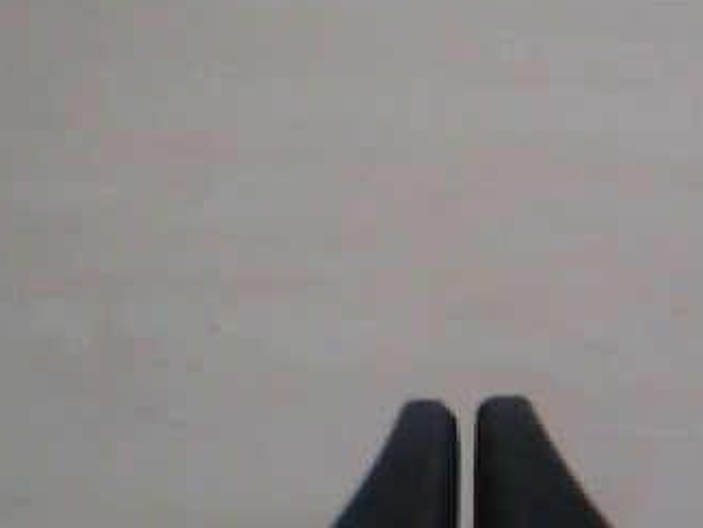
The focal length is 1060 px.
Input: Estimate the camera's range to the spot at pixel (697,22).
A) 35.2cm B) 55.7cm
Output: B
Input: Is the spot at pixel (353,48) more in the foreground than the spot at pixel (522,161)?
A) No B) Yes
Output: A
Input: Given 19cm, is the spot at pixel (485,210) nearer the camera than that?
A) Yes B) No
Output: B
Input: Which is farther out, the spot at pixel (267,22) or the spot at pixel (453,189)?
A) the spot at pixel (453,189) B) the spot at pixel (267,22)
Output: B
Input: please estimate depth for the spot at pixel (37,180)
A) 22.0cm B) 46.8cm
Output: B
